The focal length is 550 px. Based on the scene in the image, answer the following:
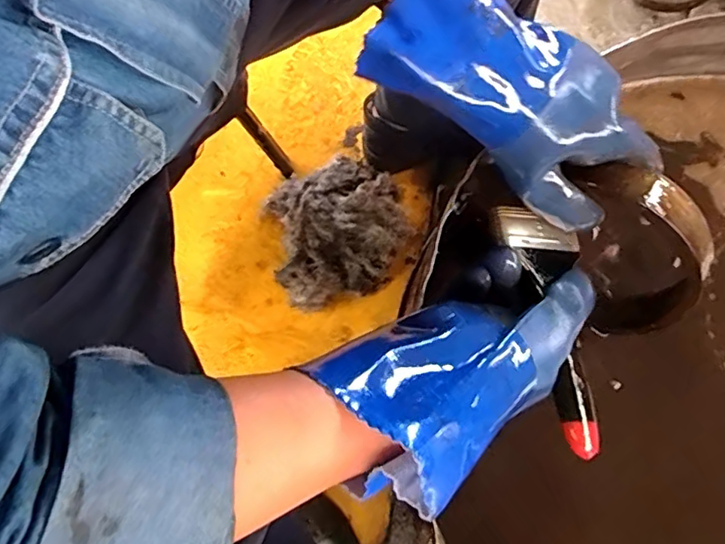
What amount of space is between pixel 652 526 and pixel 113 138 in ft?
1.463

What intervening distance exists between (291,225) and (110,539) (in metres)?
0.559

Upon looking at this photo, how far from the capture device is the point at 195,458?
23.8 centimetres

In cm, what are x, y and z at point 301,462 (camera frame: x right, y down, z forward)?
(-2.9, 8.9, 26.5)

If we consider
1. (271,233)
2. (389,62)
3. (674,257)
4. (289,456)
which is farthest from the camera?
(271,233)

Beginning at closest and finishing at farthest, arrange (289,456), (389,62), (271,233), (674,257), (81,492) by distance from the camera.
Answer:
(81,492), (289,456), (389,62), (674,257), (271,233)

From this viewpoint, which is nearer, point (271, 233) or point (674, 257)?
point (674, 257)

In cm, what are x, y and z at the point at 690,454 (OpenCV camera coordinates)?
(25.1, 13.9, 43.5)

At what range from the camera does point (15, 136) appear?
18.1 cm

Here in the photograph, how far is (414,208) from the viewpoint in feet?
2.561

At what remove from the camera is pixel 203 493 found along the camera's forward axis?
234 mm

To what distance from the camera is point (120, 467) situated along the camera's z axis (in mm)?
221

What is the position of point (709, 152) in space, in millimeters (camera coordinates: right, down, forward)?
(301, -104, 480)

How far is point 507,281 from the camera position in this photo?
1.194 ft

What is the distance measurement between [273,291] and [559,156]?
1.632ft

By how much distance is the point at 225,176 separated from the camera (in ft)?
2.612

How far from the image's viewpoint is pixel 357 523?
2.267 ft

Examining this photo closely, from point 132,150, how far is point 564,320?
0.837 ft

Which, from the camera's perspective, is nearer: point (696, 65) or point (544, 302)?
point (544, 302)

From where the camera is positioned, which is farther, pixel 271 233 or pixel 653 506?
pixel 271 233

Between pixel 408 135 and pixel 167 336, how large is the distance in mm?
470

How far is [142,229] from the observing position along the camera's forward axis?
39.0 centimetres

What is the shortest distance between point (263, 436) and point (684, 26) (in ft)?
1.413
